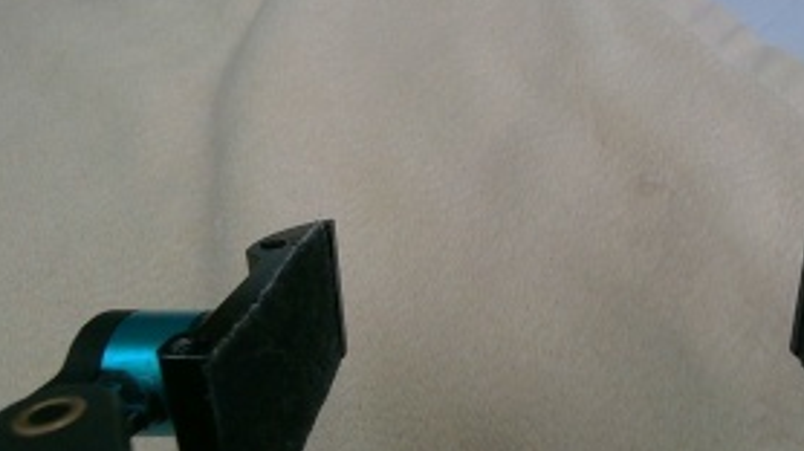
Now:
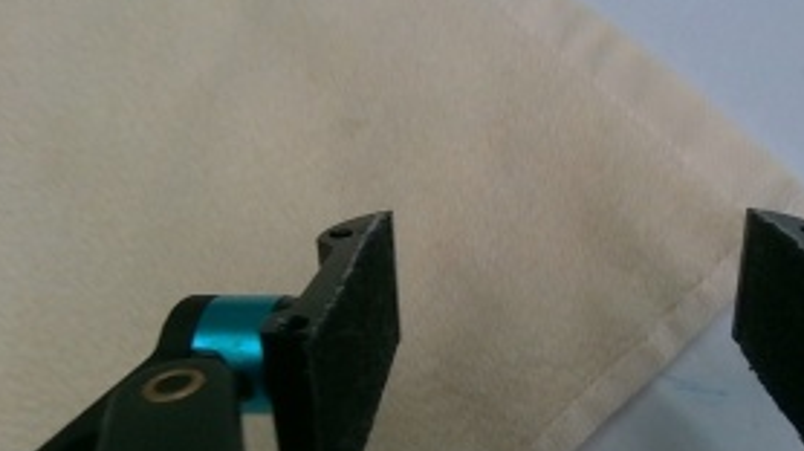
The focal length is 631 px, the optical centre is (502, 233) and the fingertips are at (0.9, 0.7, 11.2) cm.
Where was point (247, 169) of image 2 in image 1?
[557, 220]
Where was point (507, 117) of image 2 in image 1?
[795, 189]
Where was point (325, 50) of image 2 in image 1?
[611, 118]
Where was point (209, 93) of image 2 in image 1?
[508, 151]
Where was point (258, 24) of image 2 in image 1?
[545, 91]
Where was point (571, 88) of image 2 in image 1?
out of view
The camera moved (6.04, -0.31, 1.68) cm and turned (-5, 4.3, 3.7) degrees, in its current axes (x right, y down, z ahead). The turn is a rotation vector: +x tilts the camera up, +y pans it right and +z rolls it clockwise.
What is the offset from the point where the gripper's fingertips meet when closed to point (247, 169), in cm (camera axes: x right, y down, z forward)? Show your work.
Match in image 1: (557, 220)
Lens distortion: small
Without the rotation = (557, 220) rotated by (5, -4.3, -3.7) degrees = (507, 163)
Parallax in x = 507 - 247 = 260 px
Pixels from centre = 507 - 502 = 5 px
Depth = (focal length * move right - pixels from centre * move ahead) / parallax = (631 * 6.04 - 5 * 1.68) / 260 = (3811.24 - 8.4) / 260 = 3802.84 / 260 = 14.6 cm
Right of the camera = (x - centre x) * depth / focal length = (247 - 502) * 14.6 / 631 = -5.9 cm
Down from the camera = (y - centre y) * depth / focal length = (169 - 233) * 14.6 / 631 = -1.5 cm
From the fingertips = (right, down, depth) - fingertips = (-5.9, -1.5, 14.6) - (0.9, 0.7, 11.2) = (-6.8, -2.2, 3.4) cm
Between the fingers? no
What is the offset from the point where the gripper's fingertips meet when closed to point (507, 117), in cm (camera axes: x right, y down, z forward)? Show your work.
Match in image 1: (795, 189)
Lens distortion: small
Without the rotation = (795, 189) rotated by (5, -4.3, -3.7) degrees = (737, 118)
Parallax in x = 737 - 507 = 230 px
Pixels from centre = 737 - 502 = 235 px
Depth = (focal length * move right - pixels from centre * move ahead) / parallax = (631 * 6.04 - 235 * 1.68) / 230 = (3811.24 - 394.8) / 230 = 3416.44 / 230 = 14.9 cm
Right of the camera = (x - centre x) * depth / focal length = (507 - 502) * 14.9 / 631 = 0.1 cm
Down from the camera = (y - centre y) * depth / focal length = (117 - 233) * 14.9 / 631 = -2.7 cm
From the fingertips = (right, down, depth) - fingertips = (0.1, -2.7, 14.9) - (0.9, 0.7, 11.2) = (-0.8, -3.4, 3.7) cm
Between the fingers? no
